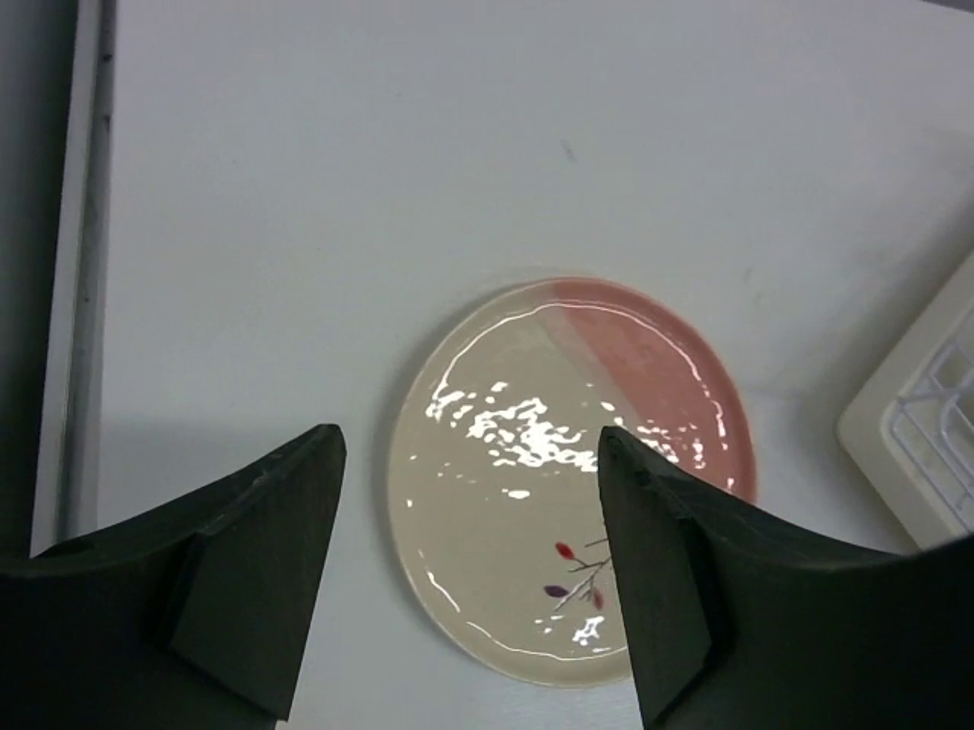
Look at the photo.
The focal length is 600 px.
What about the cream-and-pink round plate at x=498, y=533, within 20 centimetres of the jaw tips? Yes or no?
Yes
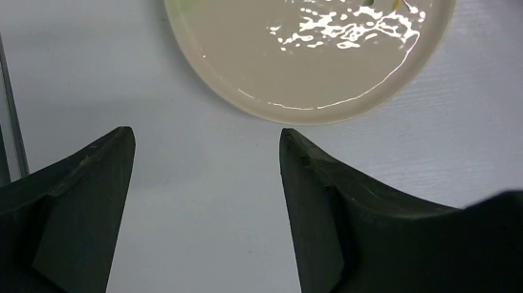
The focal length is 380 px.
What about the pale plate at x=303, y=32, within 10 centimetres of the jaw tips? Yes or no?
No
